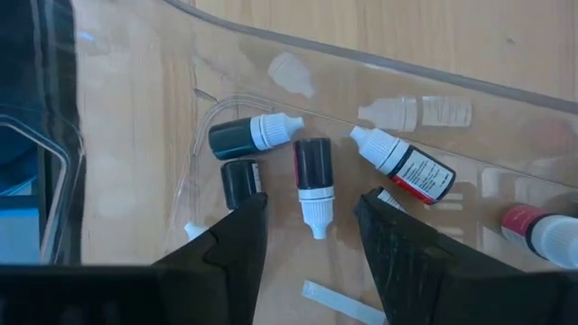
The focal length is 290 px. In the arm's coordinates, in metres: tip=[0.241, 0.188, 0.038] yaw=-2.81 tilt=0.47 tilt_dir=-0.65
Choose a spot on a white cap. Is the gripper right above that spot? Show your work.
White cap: pixel (317, 210)
Going straight down, the gripper lands at: (326, 203)
Offset right in the image ≈ -0.004 m
Offset up in the image ≈ -0.004 m
Image right, in the arm's axes = (cos(yaw), sin(yaw)) = (cos(-2.81), sin(-2.81)) = (-0.946, -0.326)
Image up, in the arm's axes = (-sin(yaw), cos(yaw)) = (0.326, -0.946)
Move = offset right × image right + offset up × image up = -0.004 × (-0.946, -0.326) + (-0.004) × (0.326, -0.946) = (0.002, 0.005) m
Target = tip + move = (0.241, 0.188) + (0.002, 0.005) = (0.243, 0.193) m
Length of the move = √(0.002² + 0.005²) = 0.005 m
Lined up (within 0.02 m)? 0.005 < 0.02, so yes
